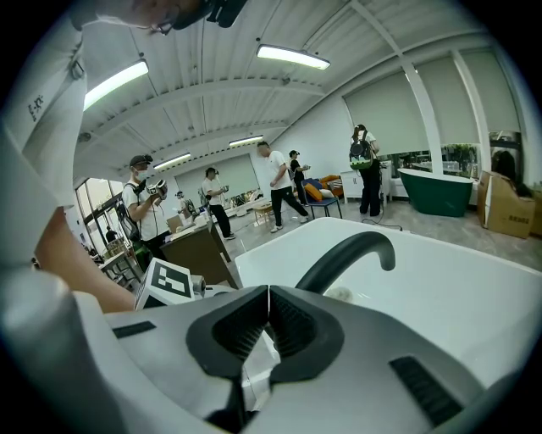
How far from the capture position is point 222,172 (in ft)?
14.460

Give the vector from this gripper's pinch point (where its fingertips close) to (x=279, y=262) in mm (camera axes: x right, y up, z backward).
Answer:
(54, -202, -692)

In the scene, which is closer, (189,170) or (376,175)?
(376,175)

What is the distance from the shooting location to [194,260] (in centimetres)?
100.3

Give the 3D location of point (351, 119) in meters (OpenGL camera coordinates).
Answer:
(1.802, 2.297, -2.169)

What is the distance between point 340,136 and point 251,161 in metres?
3.197

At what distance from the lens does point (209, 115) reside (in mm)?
2198

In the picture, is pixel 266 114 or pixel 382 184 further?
pixel 266 114

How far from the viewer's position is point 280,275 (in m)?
0.793

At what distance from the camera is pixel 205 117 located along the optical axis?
7.184ft

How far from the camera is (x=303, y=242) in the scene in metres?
0.860

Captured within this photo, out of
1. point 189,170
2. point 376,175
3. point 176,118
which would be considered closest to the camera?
point 376,175

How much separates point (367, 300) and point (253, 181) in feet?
15.771

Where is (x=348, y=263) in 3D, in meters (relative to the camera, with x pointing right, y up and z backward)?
(0.076, -0.040, -0.113)

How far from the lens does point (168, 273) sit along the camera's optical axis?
0.144m

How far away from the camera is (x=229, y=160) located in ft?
14.471

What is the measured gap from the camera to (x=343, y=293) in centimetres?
67.5

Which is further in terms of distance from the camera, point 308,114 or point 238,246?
point 308,114

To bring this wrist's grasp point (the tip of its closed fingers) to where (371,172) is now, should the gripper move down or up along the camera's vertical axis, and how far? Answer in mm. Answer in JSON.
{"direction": "up", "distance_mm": 783}

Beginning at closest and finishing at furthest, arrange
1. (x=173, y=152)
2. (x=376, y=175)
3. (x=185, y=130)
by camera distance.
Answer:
(x=376, y=175) → (x=185, y=130) → (x=173, y=152)

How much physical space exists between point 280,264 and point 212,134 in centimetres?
379.3

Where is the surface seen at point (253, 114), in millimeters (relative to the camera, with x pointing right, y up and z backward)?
(-468, 2822, -2771)

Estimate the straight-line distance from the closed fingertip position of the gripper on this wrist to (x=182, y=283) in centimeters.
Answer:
12.6

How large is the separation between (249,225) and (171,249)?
8.338 ft

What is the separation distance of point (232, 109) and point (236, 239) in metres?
2.942

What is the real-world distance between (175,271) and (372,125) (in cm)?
352.2

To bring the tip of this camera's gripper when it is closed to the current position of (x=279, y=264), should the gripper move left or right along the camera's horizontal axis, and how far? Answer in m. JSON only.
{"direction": "right", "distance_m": 0.054}
